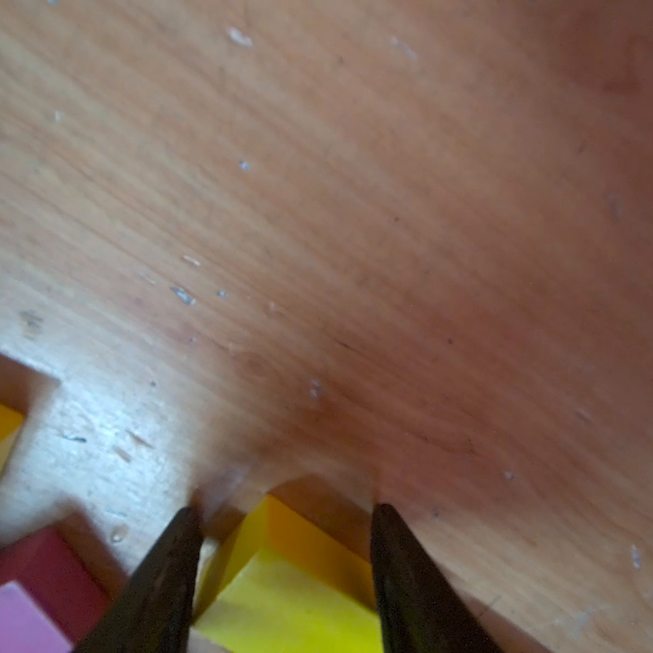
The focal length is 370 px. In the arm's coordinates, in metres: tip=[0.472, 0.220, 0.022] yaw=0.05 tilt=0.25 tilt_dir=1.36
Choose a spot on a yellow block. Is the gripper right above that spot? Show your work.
Yellow block: pixel (285, 588)
Spot straight below the gripper: (291, 530)
Error right in the image ≈ -0.002 m
Error up in the image ≈ -0.004 m
Image right, in the arm's axes = (cos(yaw), sin(yaw)) = (cos(0.05), sin(0.05)) = (0.999, 0.050)
Image up, in the arm's axes = (-sin(yaw), cos(yaw)) = (-0.050, 0.999)
Move = error right × image right + error up × image up = -0.002 × (0.999, 0.050) + (-0.004) × (-0.050, 0.999) = (-0.002, -0.004) m
New position = tip + move = (0.472, 0.220) + (-0.002, -0.004) = (0.470, 0.216) m
Length of the move = √((-0.002)² + (-0.004)²) = 0.004 m
Lined up (within 0.02 m)? 0.004 < 0.02, so yes
